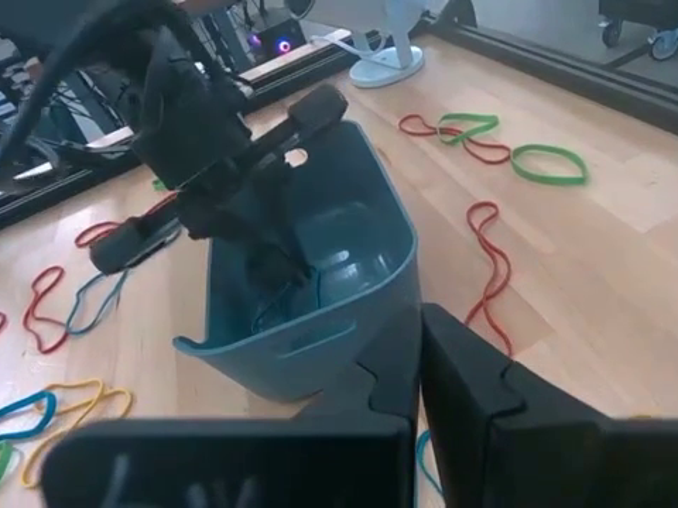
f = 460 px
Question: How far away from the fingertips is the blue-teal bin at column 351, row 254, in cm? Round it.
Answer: 26 centimetres

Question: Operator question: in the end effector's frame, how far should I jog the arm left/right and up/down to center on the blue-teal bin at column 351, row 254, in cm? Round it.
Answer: left by 3 centimetres; down by 7 centimetres

